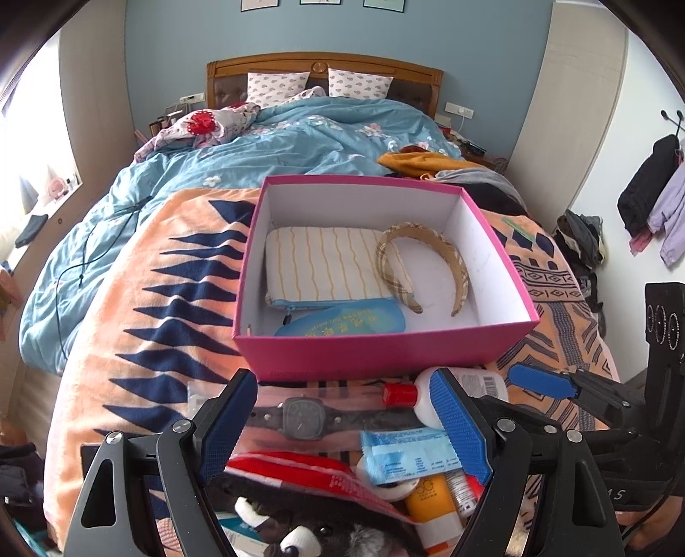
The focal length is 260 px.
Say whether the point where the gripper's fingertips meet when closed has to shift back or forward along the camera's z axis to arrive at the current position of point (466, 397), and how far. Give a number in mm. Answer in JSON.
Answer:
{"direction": "back", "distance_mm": 42}

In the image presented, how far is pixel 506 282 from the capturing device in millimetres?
275

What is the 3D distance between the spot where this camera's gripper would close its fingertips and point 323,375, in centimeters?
13.9

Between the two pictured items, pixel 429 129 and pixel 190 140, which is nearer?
pixel 190 140

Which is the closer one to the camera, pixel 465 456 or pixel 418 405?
pixel 465 456

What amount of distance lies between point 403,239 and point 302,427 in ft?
1.06

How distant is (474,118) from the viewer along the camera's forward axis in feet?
5.13

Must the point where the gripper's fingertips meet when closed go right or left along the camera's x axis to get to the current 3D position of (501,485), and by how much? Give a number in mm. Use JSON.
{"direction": "right", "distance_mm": 42}

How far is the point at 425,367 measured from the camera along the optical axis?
0.27 m

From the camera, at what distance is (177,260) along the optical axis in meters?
0.35

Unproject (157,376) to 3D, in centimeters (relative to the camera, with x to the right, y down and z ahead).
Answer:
(-22.1, 8.8, 24.6)

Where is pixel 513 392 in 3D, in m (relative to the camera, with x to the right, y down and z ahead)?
(0.219, 0.117, 0.276)

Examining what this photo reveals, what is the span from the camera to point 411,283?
1.120ft

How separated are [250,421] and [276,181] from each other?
0.29 metres

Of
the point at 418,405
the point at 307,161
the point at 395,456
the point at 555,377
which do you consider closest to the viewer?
the point at 555,377

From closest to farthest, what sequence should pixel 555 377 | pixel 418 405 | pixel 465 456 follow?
1. pixel 465 456
2. pixel 555 377
3. pixel 418 405

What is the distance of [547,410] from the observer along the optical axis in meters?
0.26

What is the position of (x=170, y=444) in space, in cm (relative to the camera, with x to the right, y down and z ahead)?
(-5.4, 4.4, 6.0)

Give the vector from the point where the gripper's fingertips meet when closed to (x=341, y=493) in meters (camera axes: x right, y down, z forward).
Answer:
(-0.002, 0.084, 0.003)

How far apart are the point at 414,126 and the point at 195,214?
1.36 meters

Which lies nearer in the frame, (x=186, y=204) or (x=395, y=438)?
(x=395, y=438)

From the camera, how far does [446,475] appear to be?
0.20m

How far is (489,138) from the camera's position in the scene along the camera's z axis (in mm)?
1673

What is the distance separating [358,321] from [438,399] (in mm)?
177

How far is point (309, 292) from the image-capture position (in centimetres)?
31.0

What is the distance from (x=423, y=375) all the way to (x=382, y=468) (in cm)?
10.5

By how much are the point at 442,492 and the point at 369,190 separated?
1.230ft
